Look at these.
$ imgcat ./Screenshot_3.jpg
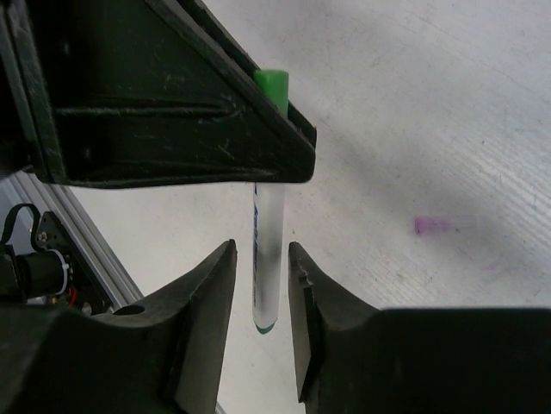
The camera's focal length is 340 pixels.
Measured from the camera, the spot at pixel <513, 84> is 214 millimeters away.
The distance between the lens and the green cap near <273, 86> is 115 millimeters.
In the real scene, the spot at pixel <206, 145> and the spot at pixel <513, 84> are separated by 212 millimeters, point to point.
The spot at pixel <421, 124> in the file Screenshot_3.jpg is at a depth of 243 millimeters.
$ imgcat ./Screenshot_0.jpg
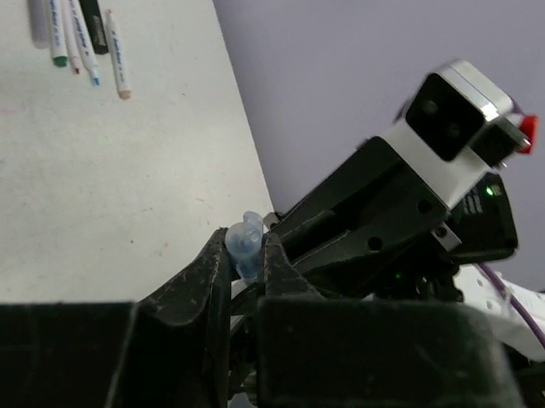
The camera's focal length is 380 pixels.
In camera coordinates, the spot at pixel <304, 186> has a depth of 798 millimeters.
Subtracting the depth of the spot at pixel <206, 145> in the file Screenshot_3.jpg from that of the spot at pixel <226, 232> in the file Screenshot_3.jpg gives 229 millimeters.
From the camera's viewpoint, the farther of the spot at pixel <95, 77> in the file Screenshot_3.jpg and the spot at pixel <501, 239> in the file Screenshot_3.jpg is the spot at pixel <501, 239> in the file Screenshot_3.jpg.
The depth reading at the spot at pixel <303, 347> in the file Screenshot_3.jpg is 86 millimeters.
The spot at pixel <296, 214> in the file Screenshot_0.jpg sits 202 millimeters from the camera.
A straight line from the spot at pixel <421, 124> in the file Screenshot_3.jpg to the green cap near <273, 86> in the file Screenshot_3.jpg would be 168 millimeters long.
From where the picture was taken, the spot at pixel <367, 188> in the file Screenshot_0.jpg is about 210 millimeters away.
